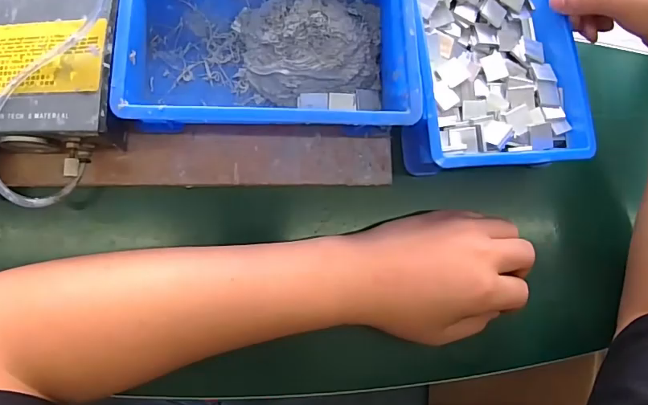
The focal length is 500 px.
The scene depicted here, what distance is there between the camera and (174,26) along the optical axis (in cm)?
33.9

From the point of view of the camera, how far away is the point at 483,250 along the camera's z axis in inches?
13.00

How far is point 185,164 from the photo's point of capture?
1.120 ft

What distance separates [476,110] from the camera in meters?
0.367

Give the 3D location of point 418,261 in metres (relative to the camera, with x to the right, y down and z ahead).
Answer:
(0.062, 0.038, 0.319)

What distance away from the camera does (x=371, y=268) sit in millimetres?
312

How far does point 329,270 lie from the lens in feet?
1.009

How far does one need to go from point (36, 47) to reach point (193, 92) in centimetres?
11.7

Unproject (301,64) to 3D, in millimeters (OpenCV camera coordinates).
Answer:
(-14, -96, 335)

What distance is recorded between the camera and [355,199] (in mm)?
369

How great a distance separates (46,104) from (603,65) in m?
0.491

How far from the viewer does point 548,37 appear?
36.8 cm

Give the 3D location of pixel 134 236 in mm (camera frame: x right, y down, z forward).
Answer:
(-136, 25, 338)

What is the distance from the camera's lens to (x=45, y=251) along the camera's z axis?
1.045 feet
